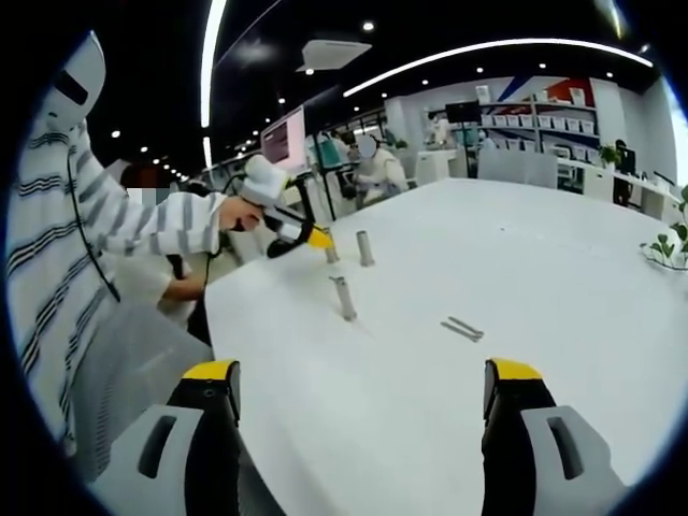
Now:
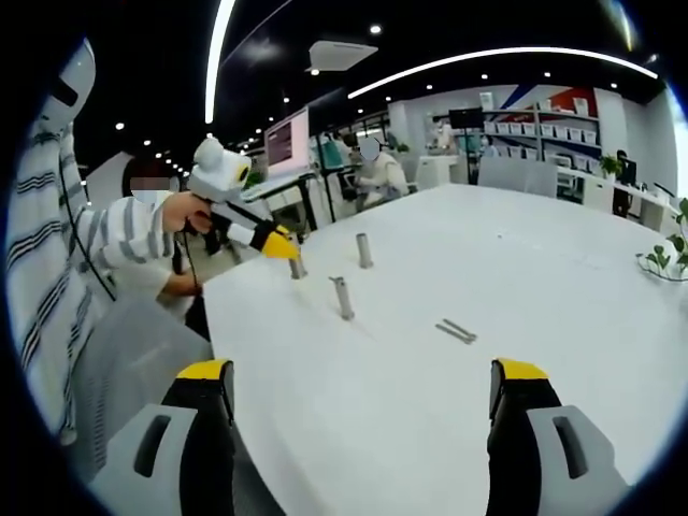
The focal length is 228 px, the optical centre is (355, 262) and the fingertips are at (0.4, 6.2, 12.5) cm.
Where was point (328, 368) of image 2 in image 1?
[331, 370]
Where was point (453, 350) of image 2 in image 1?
[457, 348]
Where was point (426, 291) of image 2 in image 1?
[429, 288]
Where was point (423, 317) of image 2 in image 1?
[425, 315]
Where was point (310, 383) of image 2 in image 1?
[313, 385]
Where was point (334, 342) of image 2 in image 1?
[336, 342]
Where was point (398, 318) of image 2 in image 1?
[401, 317]
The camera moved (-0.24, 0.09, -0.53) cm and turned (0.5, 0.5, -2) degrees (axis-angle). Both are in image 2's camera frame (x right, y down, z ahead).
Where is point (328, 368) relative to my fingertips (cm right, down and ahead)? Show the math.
In image 1: (331, 370)
Lens distortion: small
Without the rotation = (331, 370) rotated by (-0.5, -0.5, 2) degrees = (325, 372)
Shift in y = 372 − 368 = 4 px, too small to triangulate
Estimated depth ≈ 24.0 cm
Right of the camera ≈ -3.1 cm
Down from the camera ≈ 12.1 cm
Offset = (right, down, depth) − fingertips = (-3.1, 12.1, 24.0) − (0.4, 6.2, 12.5) = (-3.5, 5.9, 11.5) cm
Would closing now pinch that exact spot? no
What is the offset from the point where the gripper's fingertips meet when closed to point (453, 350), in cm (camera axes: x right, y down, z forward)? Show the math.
In image 1: (457, 348)
Lens distortion: too large to triangulate
Estimated depth ≈ 22.8 cm
Right of the camera ≈ 11.0 cm
Down from the camera ≈ 10.0 cm
Offset = (right, down, depth) − fingertips = (11.0, 10.0, 22.8) − (0.4, 6.2, 12.5) = (10.6, 3.8, 10.3) cm
Would closing now pinch that exact spot? no
